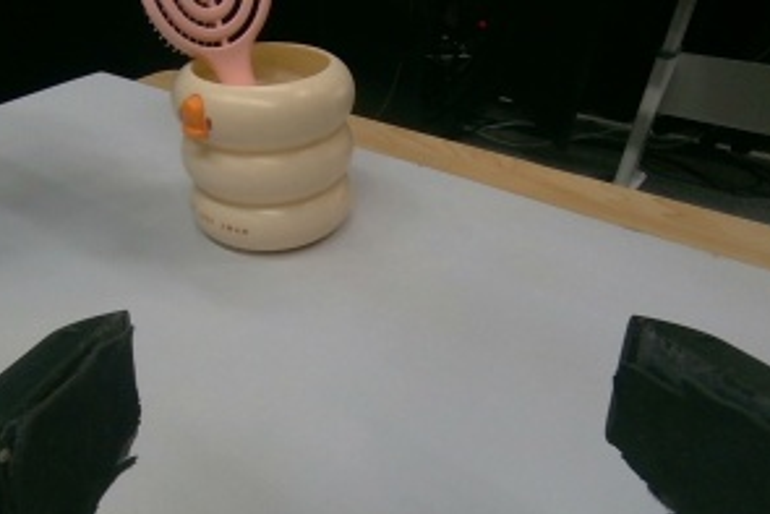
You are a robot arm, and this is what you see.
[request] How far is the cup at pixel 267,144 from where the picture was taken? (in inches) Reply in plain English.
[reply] Measured from the camera, the cup at pixel 267,144 is 11.6 in away.
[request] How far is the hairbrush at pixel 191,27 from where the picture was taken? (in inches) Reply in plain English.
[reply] Measured from the camera, the hairbrush at pixel 191,27 is 11.3 in away.
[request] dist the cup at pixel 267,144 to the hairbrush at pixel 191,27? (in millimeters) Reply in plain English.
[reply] The Euclidean distance from the cup at pixel 267,144 to the hairbrush at pixel 191,27 measures 70 mm.
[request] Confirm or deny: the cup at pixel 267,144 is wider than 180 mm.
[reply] No
